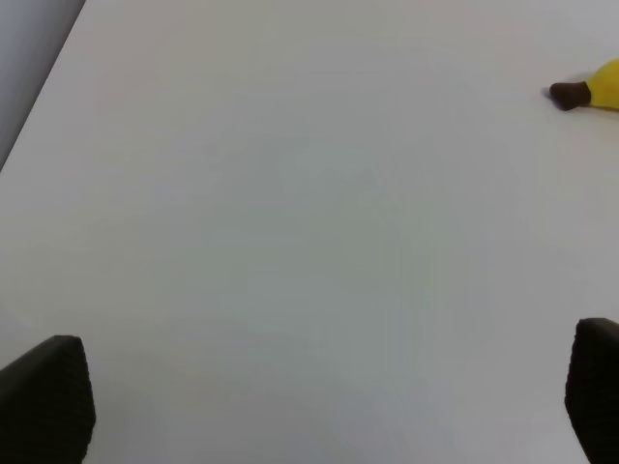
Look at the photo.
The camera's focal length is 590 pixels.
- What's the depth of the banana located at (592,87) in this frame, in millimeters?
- Close to 485 millimeters.
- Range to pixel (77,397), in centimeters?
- Pixel (77,397) sits about 11.4 centimeters away.
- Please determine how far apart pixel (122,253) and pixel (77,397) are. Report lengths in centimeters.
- My estimate is 30.7 centimeters.
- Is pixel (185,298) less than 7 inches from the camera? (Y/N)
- N
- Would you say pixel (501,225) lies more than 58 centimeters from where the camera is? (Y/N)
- N
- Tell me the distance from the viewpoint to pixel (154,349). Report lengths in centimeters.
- 37.3 centimeters or so.
